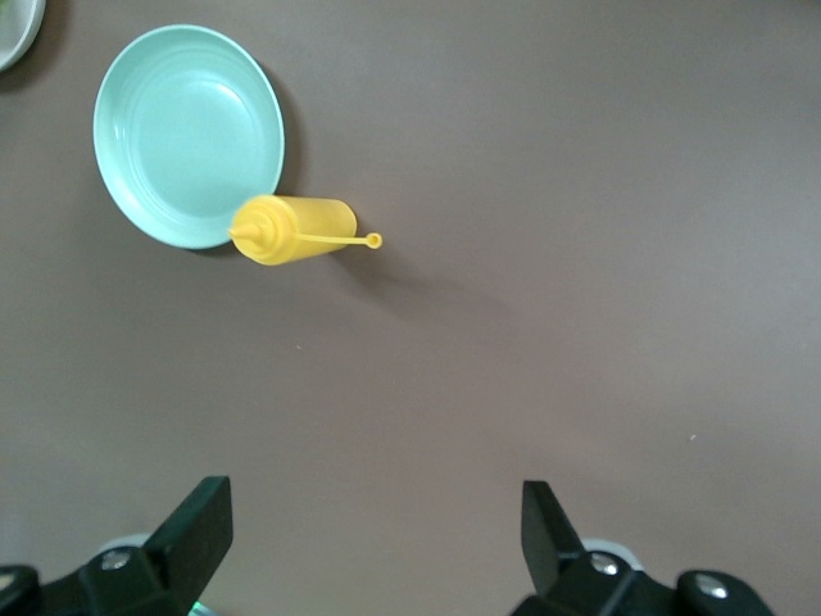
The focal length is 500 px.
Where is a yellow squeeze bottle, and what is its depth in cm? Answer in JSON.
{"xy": [289, 227], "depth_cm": 33.4}
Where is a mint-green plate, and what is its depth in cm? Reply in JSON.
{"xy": [186, 135], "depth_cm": 47.9}
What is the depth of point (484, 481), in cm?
49.0
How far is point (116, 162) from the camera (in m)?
0.486
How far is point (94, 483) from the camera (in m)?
0.590
